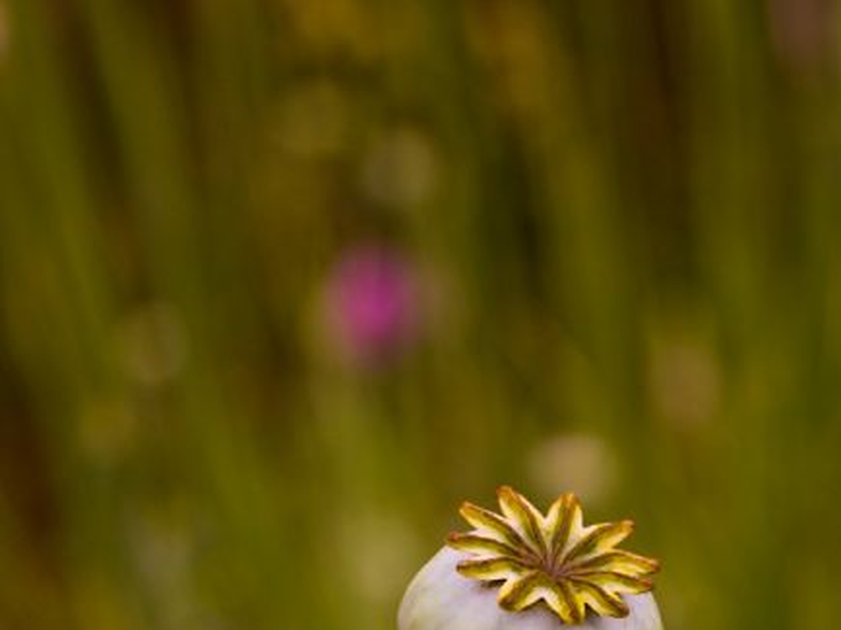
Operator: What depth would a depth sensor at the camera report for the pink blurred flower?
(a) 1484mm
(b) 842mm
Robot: (b) 842mm
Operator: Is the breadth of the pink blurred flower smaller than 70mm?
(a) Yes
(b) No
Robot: (a) Yes
